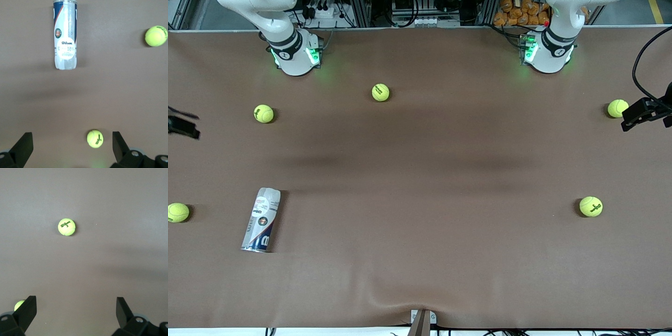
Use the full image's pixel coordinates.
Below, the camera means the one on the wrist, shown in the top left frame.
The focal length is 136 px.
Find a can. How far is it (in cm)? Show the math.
Location: (65, 34)
Edges: (53, 35), (76, 35)
Apparent span = 76 - 53 = 23 px
True span ≈ 7.2 cm
Distance from the camera = focal length × true span / apparent span = 136 × 7.2 / 23 = 42.6 cm
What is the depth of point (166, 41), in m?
0.492
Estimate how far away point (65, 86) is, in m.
0.537
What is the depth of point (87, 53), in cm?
50.3
